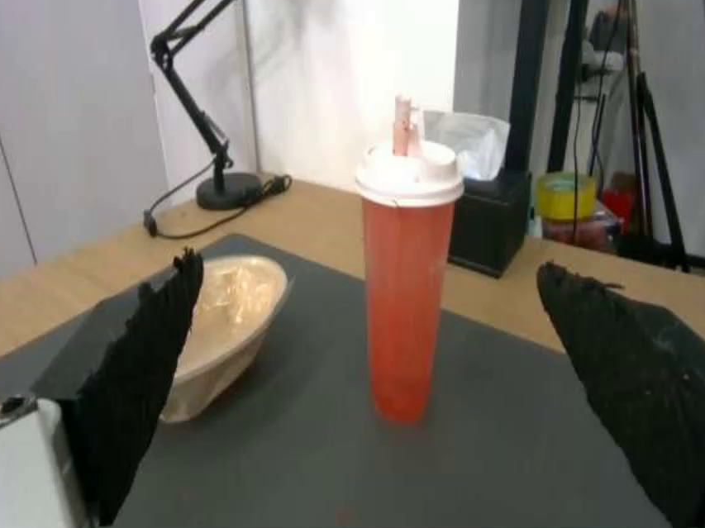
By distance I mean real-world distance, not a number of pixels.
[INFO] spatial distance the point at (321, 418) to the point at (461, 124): 0.403 m
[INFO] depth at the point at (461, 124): 0.617 m
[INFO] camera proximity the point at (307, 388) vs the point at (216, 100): The point at (307, 388)
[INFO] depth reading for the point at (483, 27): 0.771 m
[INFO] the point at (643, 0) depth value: 2.204 m
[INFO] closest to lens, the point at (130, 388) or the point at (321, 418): The point at (130, 388)
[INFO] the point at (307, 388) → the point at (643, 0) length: 2.658 m
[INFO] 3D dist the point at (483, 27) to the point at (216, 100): 0.661 m
